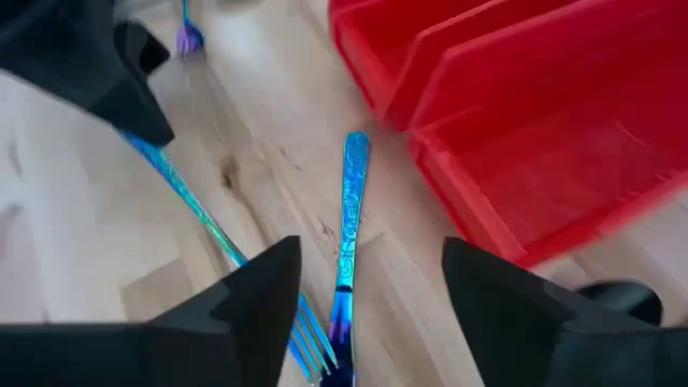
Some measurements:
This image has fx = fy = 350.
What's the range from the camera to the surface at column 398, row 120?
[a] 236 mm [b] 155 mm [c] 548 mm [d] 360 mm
a
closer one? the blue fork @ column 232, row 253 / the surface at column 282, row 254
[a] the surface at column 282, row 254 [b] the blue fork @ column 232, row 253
a
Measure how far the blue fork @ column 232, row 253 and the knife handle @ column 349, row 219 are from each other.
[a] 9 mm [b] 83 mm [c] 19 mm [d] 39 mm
b
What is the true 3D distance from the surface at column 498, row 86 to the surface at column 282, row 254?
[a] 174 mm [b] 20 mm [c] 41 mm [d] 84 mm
a
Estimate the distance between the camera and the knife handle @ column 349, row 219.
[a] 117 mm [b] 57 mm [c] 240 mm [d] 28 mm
c
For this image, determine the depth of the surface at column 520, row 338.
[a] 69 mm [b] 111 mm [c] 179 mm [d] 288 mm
a
